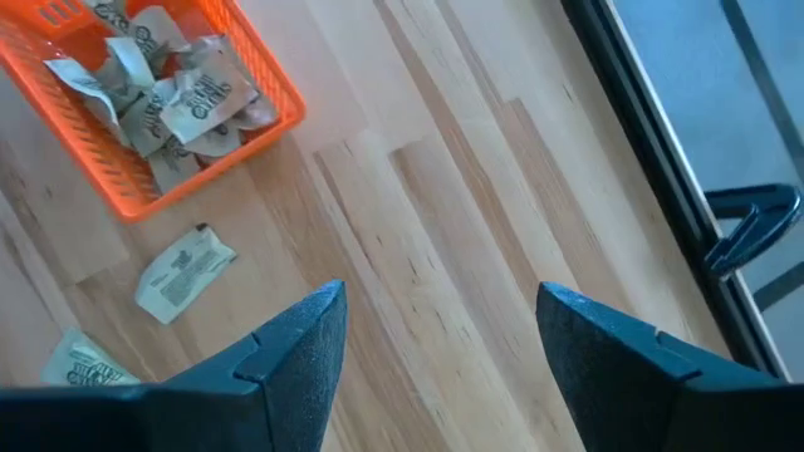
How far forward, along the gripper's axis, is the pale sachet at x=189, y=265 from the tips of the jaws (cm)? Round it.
14 centimeters
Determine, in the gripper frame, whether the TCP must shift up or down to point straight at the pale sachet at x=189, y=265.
Down
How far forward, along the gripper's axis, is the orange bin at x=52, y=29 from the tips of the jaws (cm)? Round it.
18 centimeters
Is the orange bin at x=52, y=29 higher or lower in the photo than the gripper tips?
Higher
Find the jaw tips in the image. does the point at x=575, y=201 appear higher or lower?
Higher
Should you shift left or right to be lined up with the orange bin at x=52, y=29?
Left
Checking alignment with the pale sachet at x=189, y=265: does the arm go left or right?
Left
